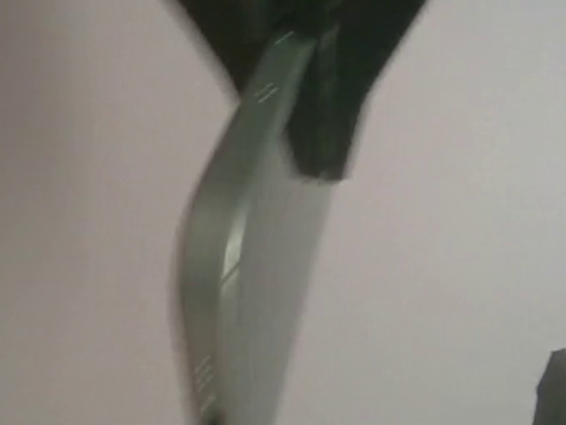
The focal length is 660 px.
Find the depth of the spot at pixel (x=268, y=93). 99mm.
Tell me how far into the scene the spot at pixel (x=331, y=50) sits, measured from the camera. 111mm.
Camera-to-spot at pixel (x=156, y=95) range? 503mm.
From where this photo was taken, how far away is the spot at pixel (x=498, y=201)? 488mm.
Roughly how far is the spot at pixel (x=331, y=50) from the spot at pixel (x=156, y=95) in the actual scene? 411mm.
